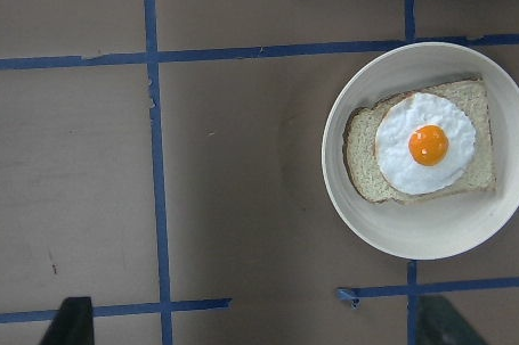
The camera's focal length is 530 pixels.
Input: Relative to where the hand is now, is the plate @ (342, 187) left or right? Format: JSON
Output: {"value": "right"}
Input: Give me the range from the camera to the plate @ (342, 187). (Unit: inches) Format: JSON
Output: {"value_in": 19.2}
